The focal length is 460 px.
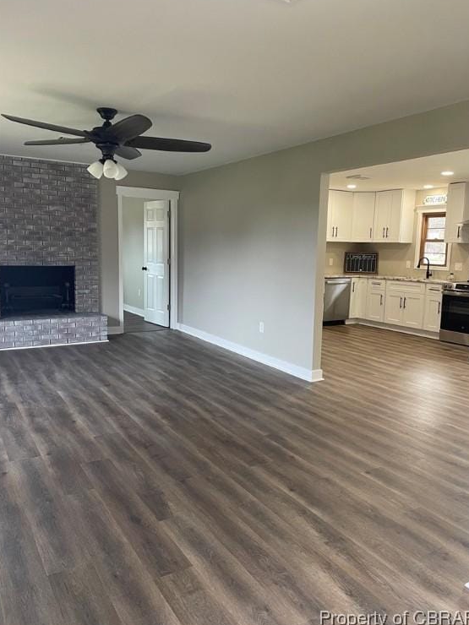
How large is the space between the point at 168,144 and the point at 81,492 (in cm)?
262

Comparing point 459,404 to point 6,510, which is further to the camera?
point 459,404

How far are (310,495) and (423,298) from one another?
5635mm

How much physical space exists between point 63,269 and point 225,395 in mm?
3742

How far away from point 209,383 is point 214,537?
2.55m

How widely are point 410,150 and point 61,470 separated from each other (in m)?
3.56

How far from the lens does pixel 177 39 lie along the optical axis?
249 cm

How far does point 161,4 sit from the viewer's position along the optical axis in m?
2.13

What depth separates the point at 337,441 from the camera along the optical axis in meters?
3.44

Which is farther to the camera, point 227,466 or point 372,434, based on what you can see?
point 372,434

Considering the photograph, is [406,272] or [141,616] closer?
[141,616]

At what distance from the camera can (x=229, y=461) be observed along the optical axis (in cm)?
308

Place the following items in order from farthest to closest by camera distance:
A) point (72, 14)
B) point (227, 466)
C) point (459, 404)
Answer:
point (459, 404) → point (227, 466) → point (72, 14)

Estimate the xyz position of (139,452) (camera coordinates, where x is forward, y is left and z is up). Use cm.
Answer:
(317, 65, -96)

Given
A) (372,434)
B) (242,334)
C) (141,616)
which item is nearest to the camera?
(141,616)

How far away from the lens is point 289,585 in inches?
76.8

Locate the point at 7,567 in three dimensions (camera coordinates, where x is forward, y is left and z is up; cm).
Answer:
(203, 100, -112)

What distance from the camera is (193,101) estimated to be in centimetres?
359

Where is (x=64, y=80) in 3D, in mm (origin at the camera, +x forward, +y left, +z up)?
(3199, 1176, 1607)

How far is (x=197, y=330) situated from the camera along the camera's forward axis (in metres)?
7.23

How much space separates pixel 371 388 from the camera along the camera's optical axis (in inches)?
187

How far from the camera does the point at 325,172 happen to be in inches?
186

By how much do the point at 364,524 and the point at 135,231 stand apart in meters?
7.54
